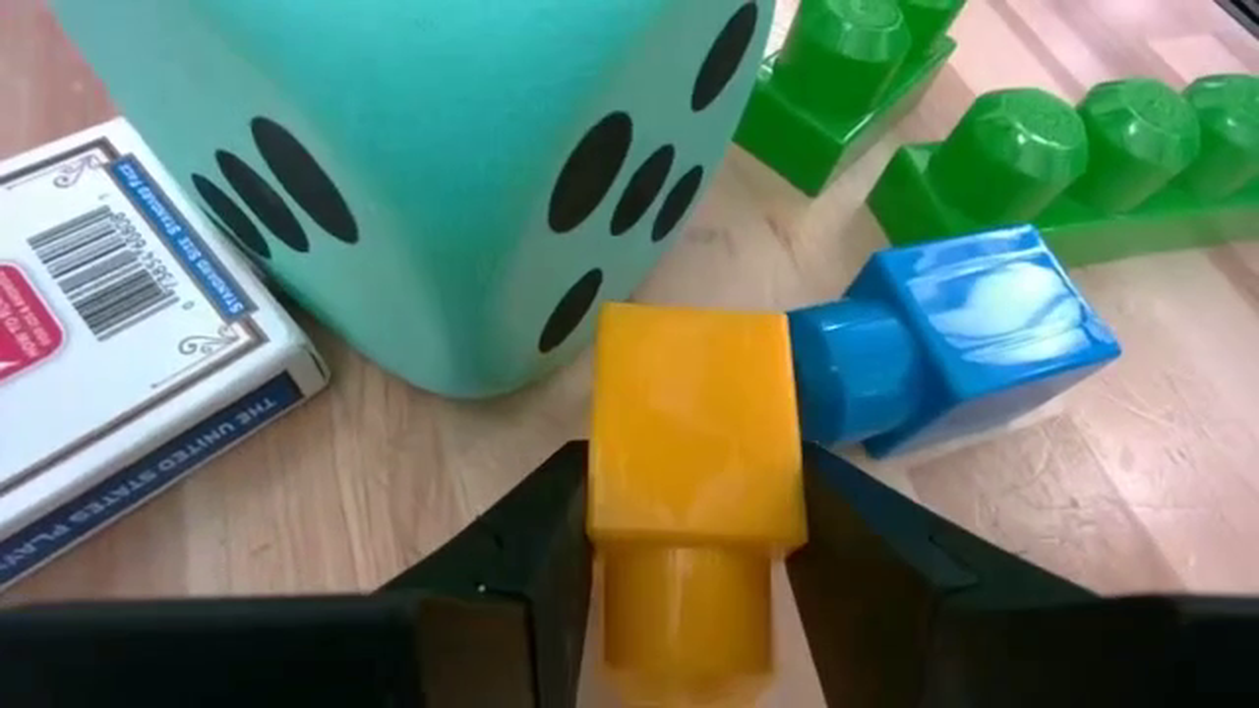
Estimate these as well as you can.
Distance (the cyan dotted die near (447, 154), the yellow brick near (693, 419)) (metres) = 0.05
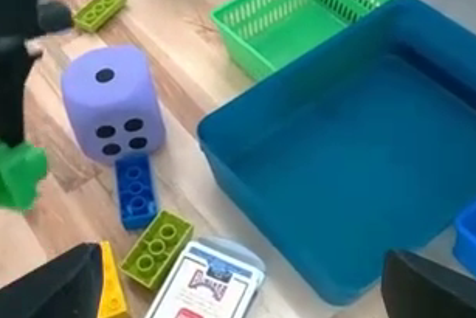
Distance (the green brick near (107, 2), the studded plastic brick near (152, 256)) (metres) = 0.34
